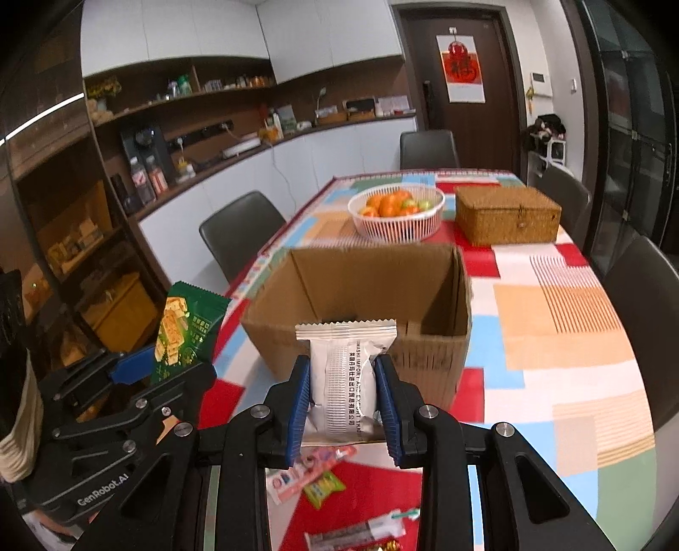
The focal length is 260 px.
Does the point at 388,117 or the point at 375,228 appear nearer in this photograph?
the point at 375,228

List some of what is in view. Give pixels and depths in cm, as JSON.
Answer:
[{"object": "box", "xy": [424, 305], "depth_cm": 36.3}, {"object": "white snack packet", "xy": [343, 381], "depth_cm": 9.7}, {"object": "colourful table", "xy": [564, 321], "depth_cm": 32.3}]

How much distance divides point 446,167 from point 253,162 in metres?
1.200

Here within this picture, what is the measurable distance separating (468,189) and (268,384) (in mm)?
625

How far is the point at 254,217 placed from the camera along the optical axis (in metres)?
1.003

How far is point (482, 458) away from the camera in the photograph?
61mm

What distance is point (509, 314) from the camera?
14.66 inches

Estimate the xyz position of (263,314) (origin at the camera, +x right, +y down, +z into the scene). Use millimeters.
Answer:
(-96, 28, 307)

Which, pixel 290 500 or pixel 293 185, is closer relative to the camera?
pixel 290 500

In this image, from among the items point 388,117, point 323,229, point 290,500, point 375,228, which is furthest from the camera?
point 388,117

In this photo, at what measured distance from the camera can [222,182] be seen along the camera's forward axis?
1.153 m

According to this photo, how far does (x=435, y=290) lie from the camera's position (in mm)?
341

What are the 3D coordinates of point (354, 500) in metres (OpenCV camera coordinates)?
(0.013, 0.233, 0.224)

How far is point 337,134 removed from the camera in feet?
5.864

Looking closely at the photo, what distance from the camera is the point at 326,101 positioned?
6.005 feet

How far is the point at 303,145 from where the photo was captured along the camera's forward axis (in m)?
1.838

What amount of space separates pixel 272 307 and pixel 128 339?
1.007 meters

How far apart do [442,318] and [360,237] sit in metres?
0.369
